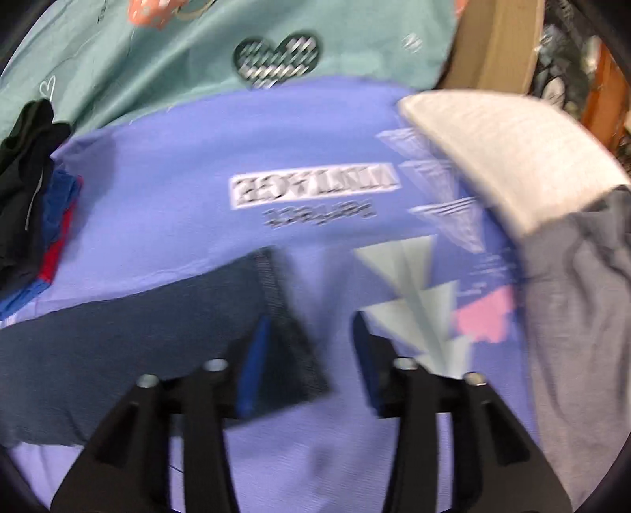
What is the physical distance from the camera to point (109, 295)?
15.6cm

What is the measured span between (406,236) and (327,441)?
0.619 ft

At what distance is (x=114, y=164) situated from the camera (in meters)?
0.210

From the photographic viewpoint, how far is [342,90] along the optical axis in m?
0.294

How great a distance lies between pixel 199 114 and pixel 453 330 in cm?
36.5

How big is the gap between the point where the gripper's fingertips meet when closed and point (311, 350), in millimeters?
42

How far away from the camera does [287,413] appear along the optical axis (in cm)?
13.5

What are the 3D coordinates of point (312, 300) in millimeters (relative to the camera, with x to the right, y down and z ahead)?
(0, 32, 180)

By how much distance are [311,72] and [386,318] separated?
1.294ft

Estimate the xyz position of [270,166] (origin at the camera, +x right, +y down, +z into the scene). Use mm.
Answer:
(-42, -93, 233)

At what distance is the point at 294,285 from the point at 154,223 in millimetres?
143

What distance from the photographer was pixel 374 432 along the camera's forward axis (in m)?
0.130

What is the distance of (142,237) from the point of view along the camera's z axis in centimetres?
18.4

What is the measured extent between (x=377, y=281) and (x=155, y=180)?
24.4cm

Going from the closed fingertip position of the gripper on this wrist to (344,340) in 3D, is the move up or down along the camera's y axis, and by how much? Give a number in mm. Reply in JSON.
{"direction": "down", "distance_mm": 23}

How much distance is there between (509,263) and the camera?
210mm

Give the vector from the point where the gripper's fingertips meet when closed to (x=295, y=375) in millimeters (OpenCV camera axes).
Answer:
(-12, 41, 18)

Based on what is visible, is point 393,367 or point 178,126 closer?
point 393,367

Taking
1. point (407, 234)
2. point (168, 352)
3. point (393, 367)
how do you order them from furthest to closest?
point (407, 234), point (168, 352), point (393, 367)

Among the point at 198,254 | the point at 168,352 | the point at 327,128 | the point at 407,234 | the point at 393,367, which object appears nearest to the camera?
the point at 393,367

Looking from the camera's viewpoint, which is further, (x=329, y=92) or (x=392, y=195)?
(x=329, y=92)

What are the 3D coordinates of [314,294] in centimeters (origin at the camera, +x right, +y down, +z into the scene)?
(0.2, 2.8, 18.3)

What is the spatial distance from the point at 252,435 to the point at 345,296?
0.407 ft

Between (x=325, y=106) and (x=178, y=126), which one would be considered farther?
(x=325, y=106)

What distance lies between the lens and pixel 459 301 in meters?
0.192

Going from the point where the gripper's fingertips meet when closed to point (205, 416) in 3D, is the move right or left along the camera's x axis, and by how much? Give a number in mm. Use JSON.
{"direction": "left", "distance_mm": 31}

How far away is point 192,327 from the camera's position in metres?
0.150
